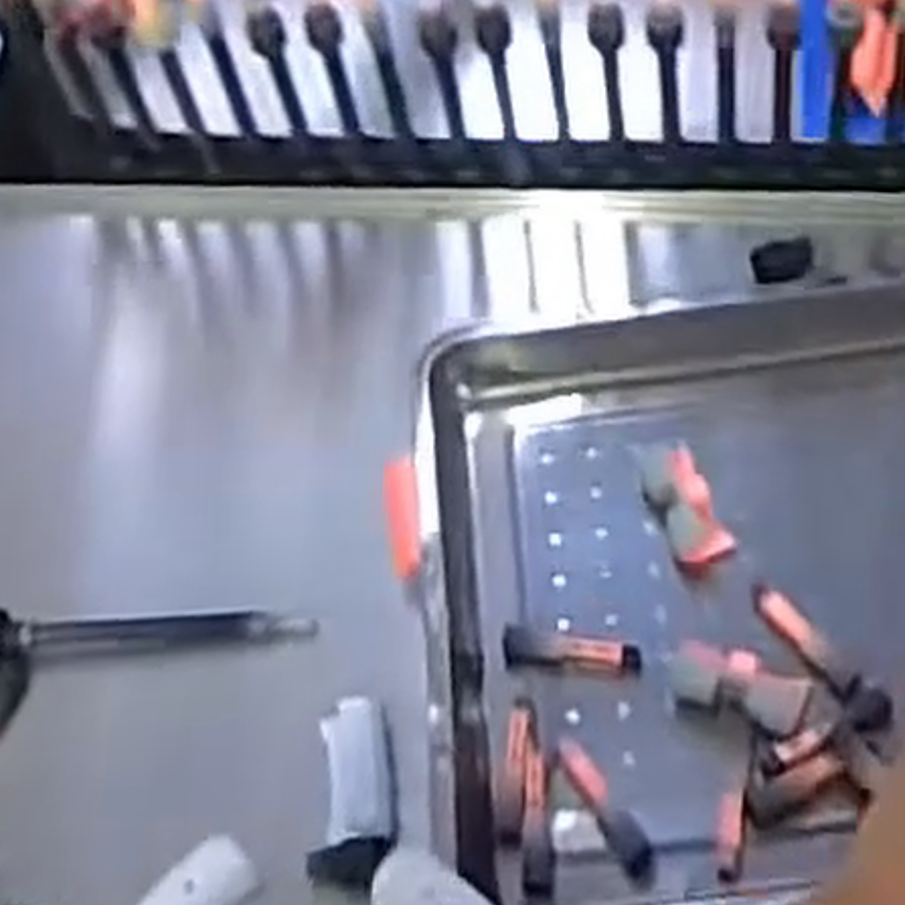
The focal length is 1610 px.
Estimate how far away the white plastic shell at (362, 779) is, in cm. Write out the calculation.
Opposite edges: (353, 696), (362, 838)
Real size ≈ 8.1 cm
Size in pixels = √((362 - 353)² + (838 - 696)²) = 142 px
Depth = focal length × real size / size in pixels = 1610 × 8.1 / 142 = 91.8 cm
